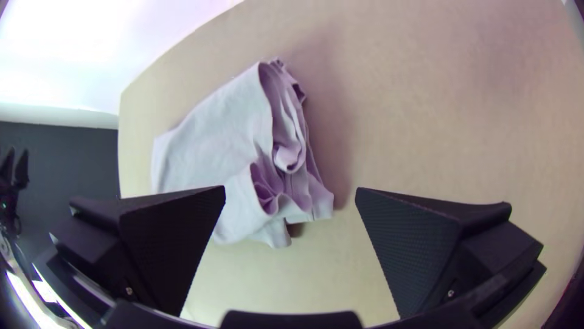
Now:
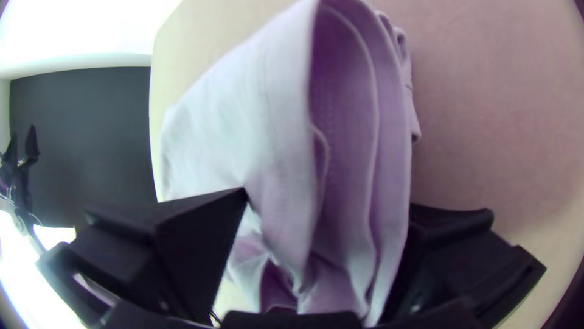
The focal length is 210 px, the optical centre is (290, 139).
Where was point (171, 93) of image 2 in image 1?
[151, 132]
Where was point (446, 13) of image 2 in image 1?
[307, 53]
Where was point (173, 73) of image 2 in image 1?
[153, 116]
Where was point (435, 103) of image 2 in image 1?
[305, 88]
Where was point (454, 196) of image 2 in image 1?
[324, 120]
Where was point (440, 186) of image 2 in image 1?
[316, 119]
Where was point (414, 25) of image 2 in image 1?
[295, 62]
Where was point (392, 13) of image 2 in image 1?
[286, 59]
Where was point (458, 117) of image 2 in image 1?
[315, 90]
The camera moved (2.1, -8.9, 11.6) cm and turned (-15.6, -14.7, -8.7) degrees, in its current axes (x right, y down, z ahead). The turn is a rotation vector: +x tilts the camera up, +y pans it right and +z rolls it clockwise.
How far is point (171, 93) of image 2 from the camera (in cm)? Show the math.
Match in image 1: (151, 132)
Lens distortion: too large to triangulate
Depth by eye ≈ 32.5 cm
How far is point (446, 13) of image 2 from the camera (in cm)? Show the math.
Match in image 1: (307, 53)
Lens distortion: too large to triangulate
Depth by eye ≈ 5.9 cm
